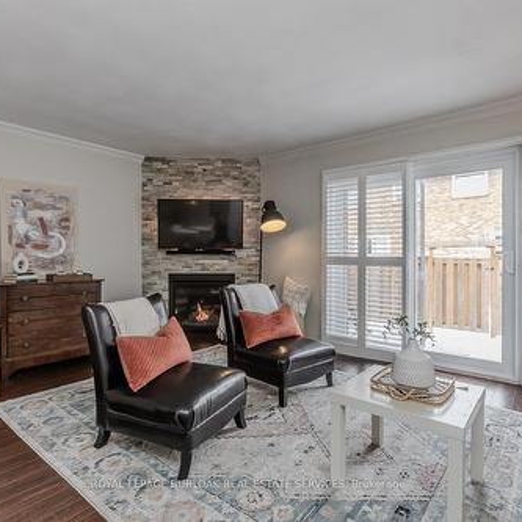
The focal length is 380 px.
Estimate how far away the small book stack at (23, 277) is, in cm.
382.7
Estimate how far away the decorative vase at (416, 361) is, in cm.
201.0
